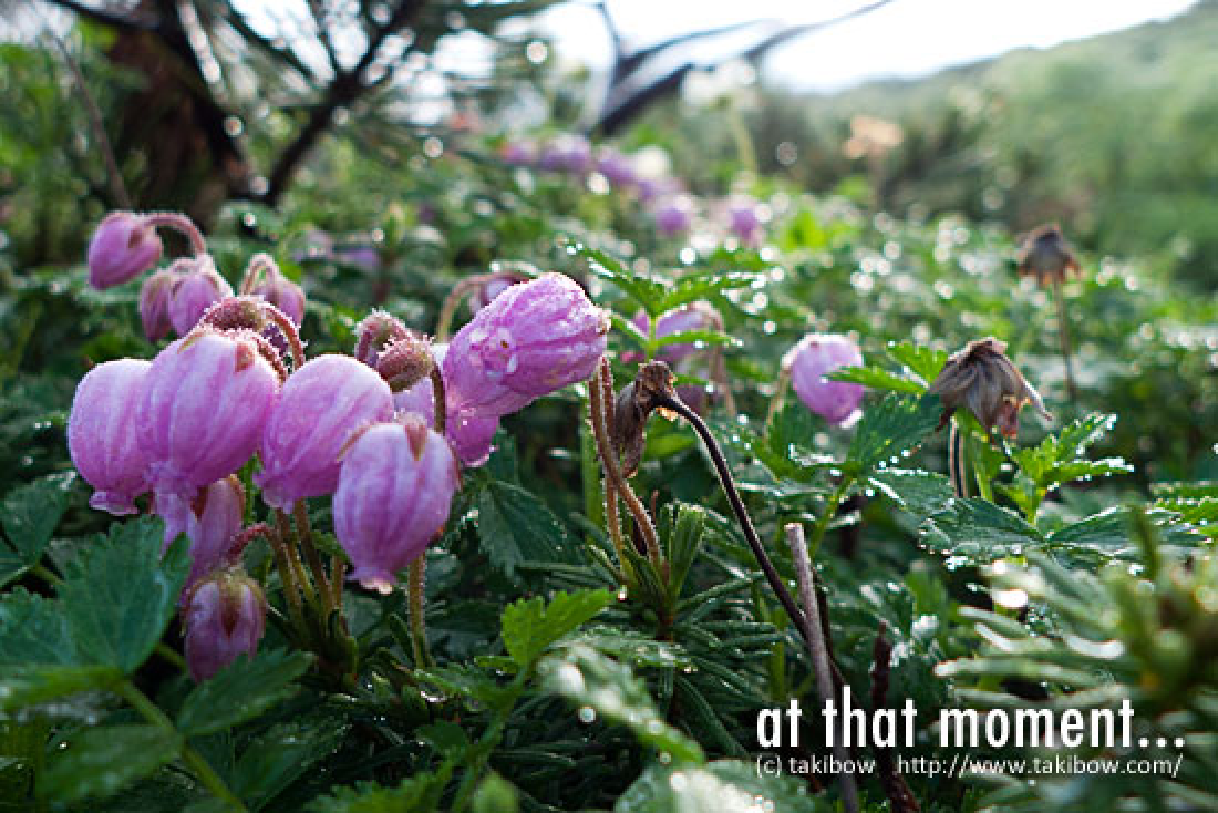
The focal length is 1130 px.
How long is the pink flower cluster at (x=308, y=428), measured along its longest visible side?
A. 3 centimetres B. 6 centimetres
A. 3 centimetres
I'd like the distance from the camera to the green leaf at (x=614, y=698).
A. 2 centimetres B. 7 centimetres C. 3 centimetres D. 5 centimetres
D. 5 centimetres
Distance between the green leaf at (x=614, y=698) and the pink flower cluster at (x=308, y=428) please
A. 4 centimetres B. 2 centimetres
B. 2 centimetres
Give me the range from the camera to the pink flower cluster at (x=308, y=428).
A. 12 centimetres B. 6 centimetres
B. 6 centimetres
